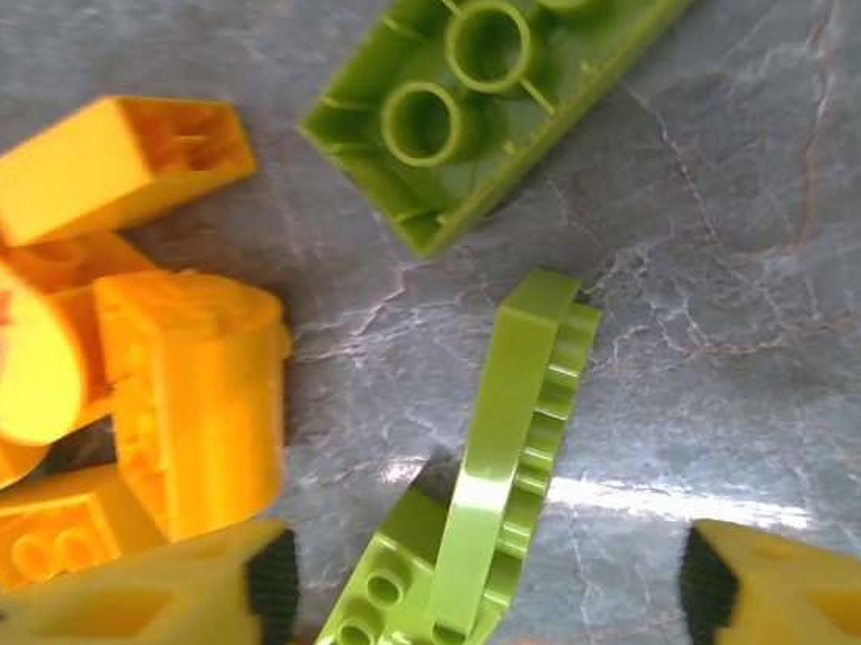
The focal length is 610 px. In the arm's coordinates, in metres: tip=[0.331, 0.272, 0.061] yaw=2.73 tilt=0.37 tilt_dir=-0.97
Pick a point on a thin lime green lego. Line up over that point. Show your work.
Thin lime green lego: at (540, 340)
Going straight down, the gripper lands at: (508, 509)
Gap right in the picture ≈ 0.004 m
Gap up in the picture ≈ 0.030 m
Picture right, in the arm's axes = (cos(yaw), sin(yaw)) = (cos(2.73), sin(2.73)) = (-0.916, 0.400)
Picture up, in the arm's axes = (-sin(yaw), cos(yaw)) = (-0.400, -0.916)
Move = gap right × picture right + gap up × picture up = 0.004 × (-0.916, 0.400) + 0.030 × (-0.400, -0.916) = (-0.016, -0.026) m
New position = tip + move = (0.331, 0.272) + (-0.016, -0.026) = (0.315, 0.246) m
Length of the move = √((-0.016)² + (-0.026)²) = 0.031 m
Already lined up (within 0.02 m)? 0.031 ≥ 0.02, so no
